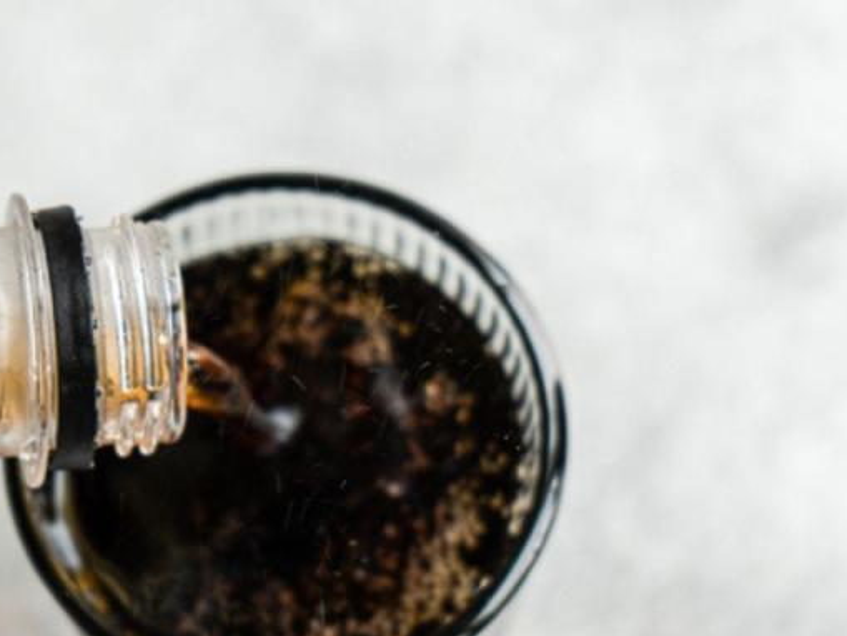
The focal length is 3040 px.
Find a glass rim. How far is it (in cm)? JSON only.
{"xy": [480, 606], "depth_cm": 37.7}
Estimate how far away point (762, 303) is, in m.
0.496
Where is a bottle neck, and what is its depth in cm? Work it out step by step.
Pixel: (104, 340)
Edges: (90, 463), (104, 227)
Size in pixels = √((104 - 90)² + (463 - 227)²) = 236 px
True size ≈ 2.7 cm
Distance = focal length · true size / size in pixels = 3040 · 2.7 / 236 = 34.8 cm
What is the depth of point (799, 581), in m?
0.478
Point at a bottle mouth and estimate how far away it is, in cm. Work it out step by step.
Pixel: (137, 335)
Edges: (128, 218), (143, 453)
Size in pixels = √((143 - 128)² + (453 - 218)²) = 235 px
True size ≈ 2.7 cm
Distance = focal length · true size / size in pixels = 3040 · 2.7 / 235 = 34.9 cm
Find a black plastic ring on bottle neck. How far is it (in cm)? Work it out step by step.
Pixel: (70, 337)
Edges: (60, 207), (80, 467)
Size in pixels = √((80 - 60)² + (467 - 207)²) = 261 px
True size ≈ 3.0 cm
Distance = focal length · true size / size in pixels = 3040 · 3.0 / 261 = 34.9 cm
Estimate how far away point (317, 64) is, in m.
0.511
